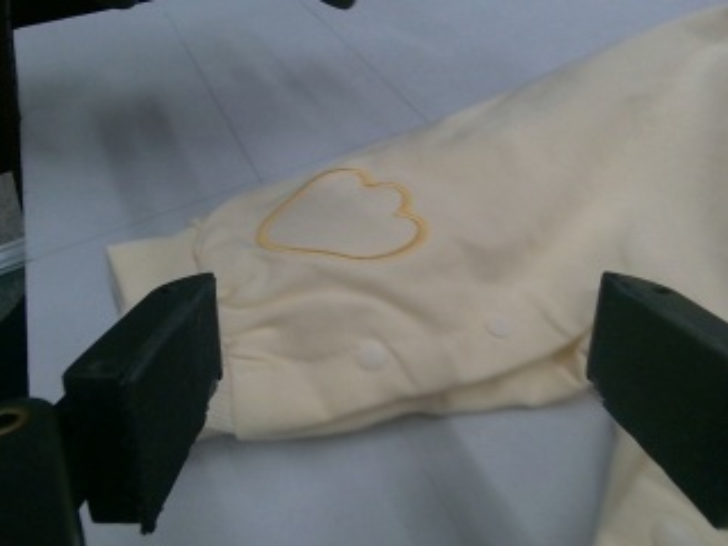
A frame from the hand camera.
What depth would a depth sensor at the camera report for point <679, 183> (centimetres)? -> about 19.3 centimetres
What depth would a depth sensor at the camera report for point <360, 230> (centimetres)? -> about 16.9 centimetres
What depth would a depth sensor at the camera report for point <349, 283> (centimetres)? -> about 15.4 centimetres
What depth would a depth sensor at the camera report for point <651, 342> (centimetres)? -> about 8.1 centimetres
What depth would a depth sensor at the camera report for point <715, 435> (centimetres)? -> about 6.9 centimetres
What depth would a depth sensor at the camera report for point <101, 458> (centimetres)? -> about 6.5 centimetres
Find the depth of point <214, 103>. In centimetres, please. -> about 28.2 centimetres
